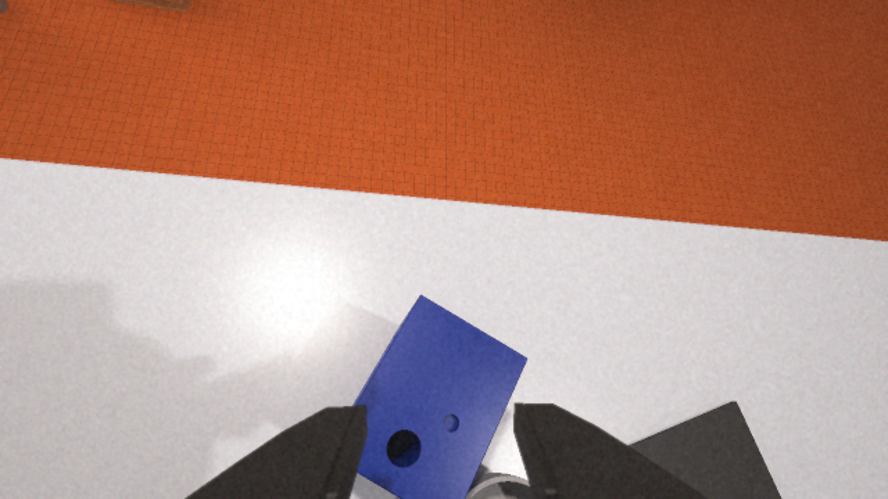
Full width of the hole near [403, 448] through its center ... 0.5 inches
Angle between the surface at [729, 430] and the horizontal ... 0°
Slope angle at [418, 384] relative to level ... 0°
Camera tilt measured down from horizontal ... 67°
